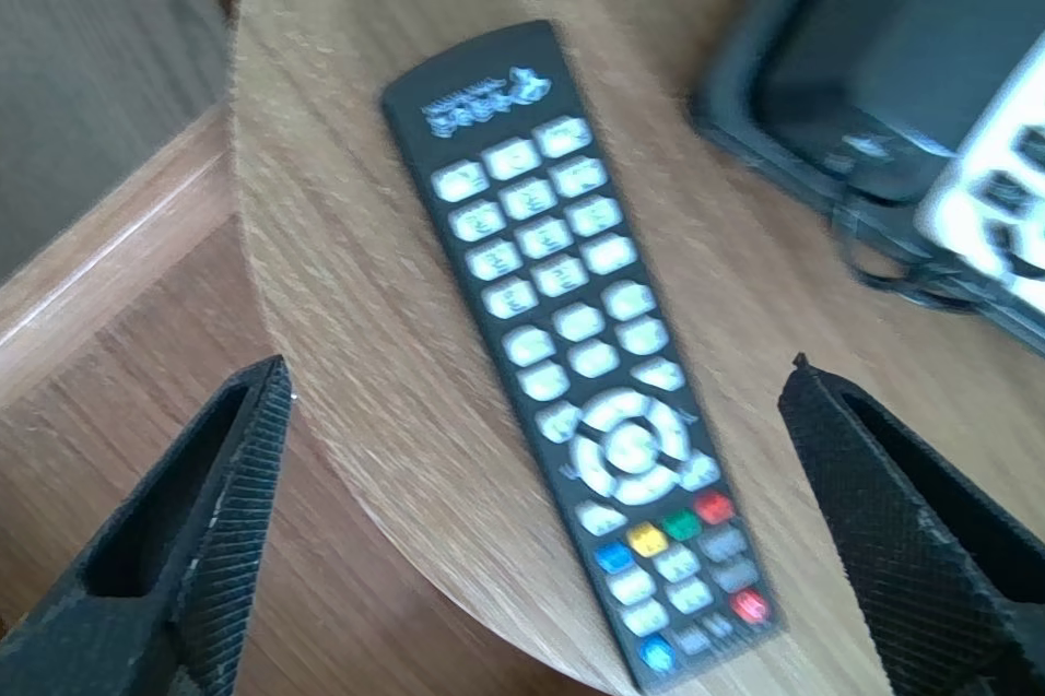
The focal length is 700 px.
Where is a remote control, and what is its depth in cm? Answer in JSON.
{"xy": [482, 107], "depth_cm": 18.6}
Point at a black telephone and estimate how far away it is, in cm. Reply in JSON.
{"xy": [949, 118], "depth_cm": 14.2}
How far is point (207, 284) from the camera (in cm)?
28.7
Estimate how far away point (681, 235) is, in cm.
20.6
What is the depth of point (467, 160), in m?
0.18
